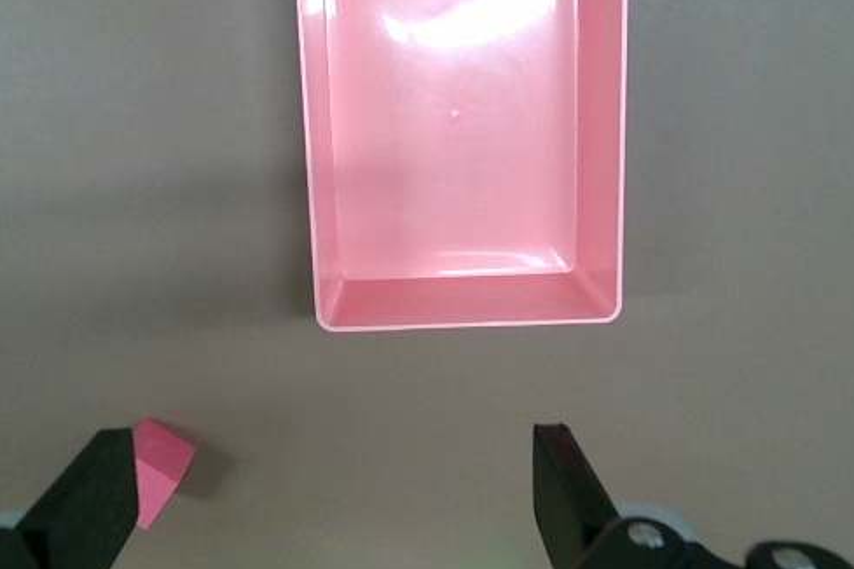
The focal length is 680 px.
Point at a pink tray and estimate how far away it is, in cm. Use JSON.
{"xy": [463, 25], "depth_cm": 58.5}
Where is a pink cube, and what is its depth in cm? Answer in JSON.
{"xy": [163, 456], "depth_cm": 63.3}
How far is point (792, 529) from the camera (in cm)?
66.6
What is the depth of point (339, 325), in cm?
54.3
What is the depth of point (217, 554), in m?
0.692
